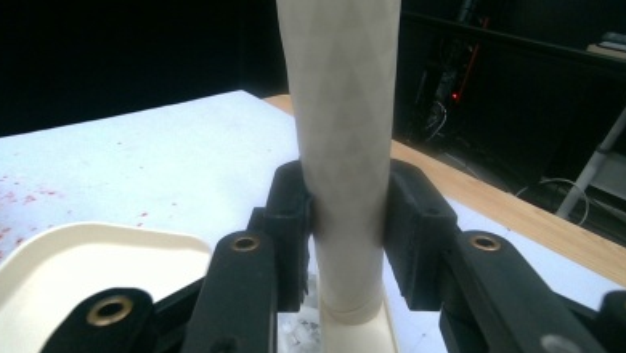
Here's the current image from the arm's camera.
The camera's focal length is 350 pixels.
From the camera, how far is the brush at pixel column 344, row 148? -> Approx. 7.8 cm.
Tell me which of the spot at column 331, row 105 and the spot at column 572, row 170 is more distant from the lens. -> The spot at column 572, row 170.
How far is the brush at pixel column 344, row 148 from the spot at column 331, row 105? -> Approx. 1.1 cm.
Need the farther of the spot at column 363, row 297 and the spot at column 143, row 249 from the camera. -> The spot at column 143, row 249.
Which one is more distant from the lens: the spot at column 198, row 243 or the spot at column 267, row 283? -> The spot at column 198, row 243.
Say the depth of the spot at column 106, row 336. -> Approx. 5.2 cm.
